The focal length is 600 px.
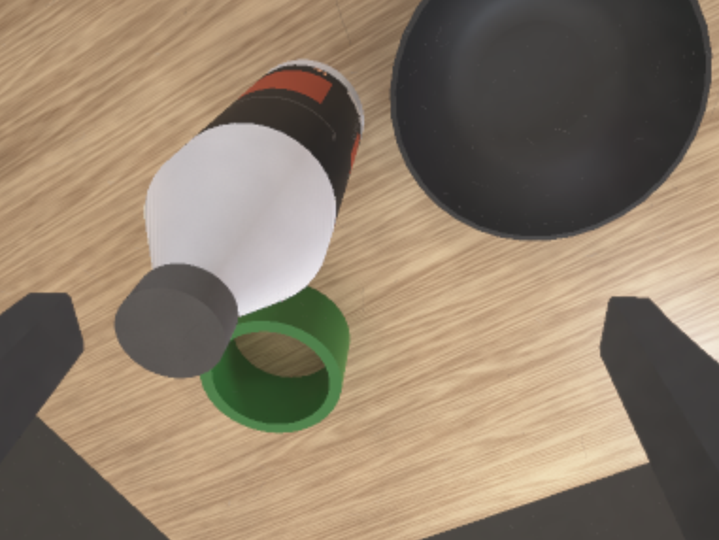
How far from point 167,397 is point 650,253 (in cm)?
36.5

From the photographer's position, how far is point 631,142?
321 mm

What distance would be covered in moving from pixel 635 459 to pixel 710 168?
0.24 m

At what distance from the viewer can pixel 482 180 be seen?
0.34m

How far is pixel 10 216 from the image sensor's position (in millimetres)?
405

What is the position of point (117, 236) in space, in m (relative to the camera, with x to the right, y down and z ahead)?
(-0.159, -0.022, 0.406)

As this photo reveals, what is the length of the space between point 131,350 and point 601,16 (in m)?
0.28

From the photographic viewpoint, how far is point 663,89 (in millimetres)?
301

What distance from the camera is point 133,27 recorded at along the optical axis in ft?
1.10

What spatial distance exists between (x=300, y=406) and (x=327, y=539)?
0.613ft

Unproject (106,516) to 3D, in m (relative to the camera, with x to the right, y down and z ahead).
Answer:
(-0.646, 0.631, 1.620)

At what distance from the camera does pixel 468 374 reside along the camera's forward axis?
1.433 ft

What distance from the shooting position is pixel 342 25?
0.32 m

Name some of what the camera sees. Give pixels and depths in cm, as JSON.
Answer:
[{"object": "bowl", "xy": [550, 80], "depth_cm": 32.3}, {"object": "bottle", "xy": [242, 216], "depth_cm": 19.0}]

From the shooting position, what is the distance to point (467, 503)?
504 mm
